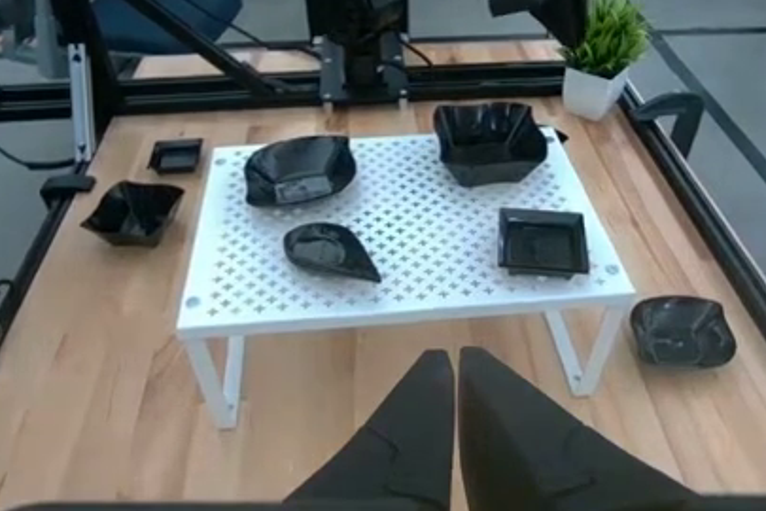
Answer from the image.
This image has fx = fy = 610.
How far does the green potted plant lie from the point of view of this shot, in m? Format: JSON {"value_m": 0.765}
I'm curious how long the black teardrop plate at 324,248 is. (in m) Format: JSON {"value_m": 0.064}
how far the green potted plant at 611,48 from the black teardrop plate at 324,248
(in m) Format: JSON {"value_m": 0.526}
